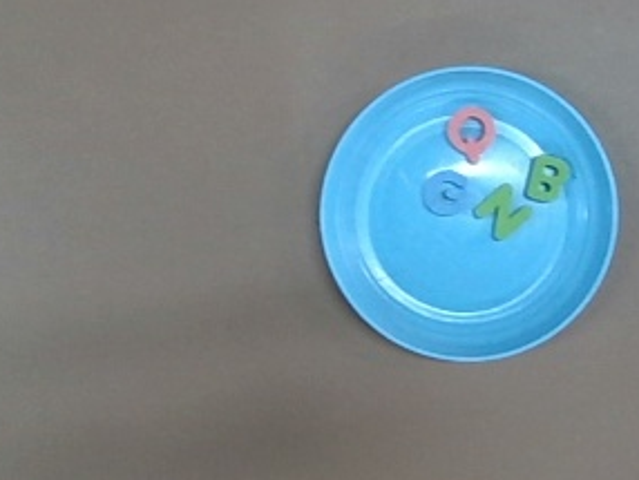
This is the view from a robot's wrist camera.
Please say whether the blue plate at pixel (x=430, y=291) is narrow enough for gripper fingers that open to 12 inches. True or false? true
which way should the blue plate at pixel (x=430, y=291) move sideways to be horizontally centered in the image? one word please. left
